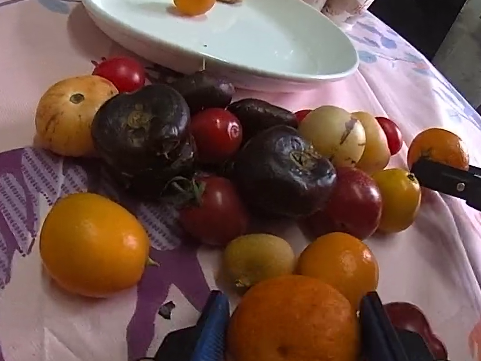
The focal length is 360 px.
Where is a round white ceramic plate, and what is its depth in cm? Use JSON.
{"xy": [270, 40], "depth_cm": 31.5}
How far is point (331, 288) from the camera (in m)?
0.114
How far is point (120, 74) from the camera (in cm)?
16.5
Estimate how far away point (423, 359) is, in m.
0.085
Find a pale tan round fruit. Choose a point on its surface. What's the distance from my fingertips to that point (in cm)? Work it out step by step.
Where the fingertips would meet: at (292, 307), depth ~ 13.1 cm
Pale tan round fruit: at (254, 257), depth ~ 13.5 cm
Forward = object depth - fingertip depth = 13.5 - 13.1 = 0.4 cm
Right of the fingertips ~ -1.4 cm
Down from the fingertips ~ -1.8 cm
Straight-line distance = sqrt(forward**2 + right**2 + down**2) = sqrt(0.4**2 + (-1.4)**2 + (-1.8)**2) = 2.3 cm
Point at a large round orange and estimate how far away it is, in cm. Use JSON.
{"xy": [293, 330], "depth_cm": 10.1}
